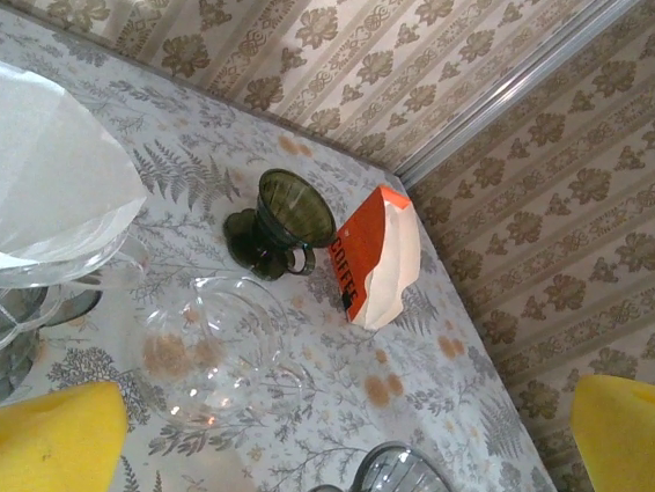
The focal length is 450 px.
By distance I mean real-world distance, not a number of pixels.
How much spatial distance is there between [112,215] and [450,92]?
0.800 meters

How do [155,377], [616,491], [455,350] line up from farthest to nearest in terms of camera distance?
[455,350], [155,377], [616,491]

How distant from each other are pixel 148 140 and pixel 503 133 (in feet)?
2.264

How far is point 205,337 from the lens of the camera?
1.375ft

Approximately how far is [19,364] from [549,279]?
2.592 feet

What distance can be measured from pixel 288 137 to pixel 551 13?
52.0 centimetres

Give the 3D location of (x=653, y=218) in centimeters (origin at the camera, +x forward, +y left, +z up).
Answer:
(70.2, -52.2, 4.4)

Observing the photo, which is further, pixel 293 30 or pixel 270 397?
pixel 293 30

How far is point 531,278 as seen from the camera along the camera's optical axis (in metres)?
0.826

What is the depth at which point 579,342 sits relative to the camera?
756 millimetres

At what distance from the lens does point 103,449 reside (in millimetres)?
89

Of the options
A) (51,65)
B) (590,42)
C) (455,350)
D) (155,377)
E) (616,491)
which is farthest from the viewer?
(590,42)

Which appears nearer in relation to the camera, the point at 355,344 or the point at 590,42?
the point at 355,344

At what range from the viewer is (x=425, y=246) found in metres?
0.879

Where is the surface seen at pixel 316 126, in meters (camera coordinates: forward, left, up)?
(0.834, 0.020, 0.222)

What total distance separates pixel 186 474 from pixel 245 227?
0.263 m

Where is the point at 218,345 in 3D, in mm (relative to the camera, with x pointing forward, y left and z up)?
(423, 101, -92)

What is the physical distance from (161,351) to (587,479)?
2.349 ft

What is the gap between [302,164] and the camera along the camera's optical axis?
0.727 m

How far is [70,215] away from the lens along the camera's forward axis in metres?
0.222

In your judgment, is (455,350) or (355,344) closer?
(355,344)

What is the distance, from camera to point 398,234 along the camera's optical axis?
1.794 ft

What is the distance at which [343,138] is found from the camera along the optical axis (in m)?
0.883
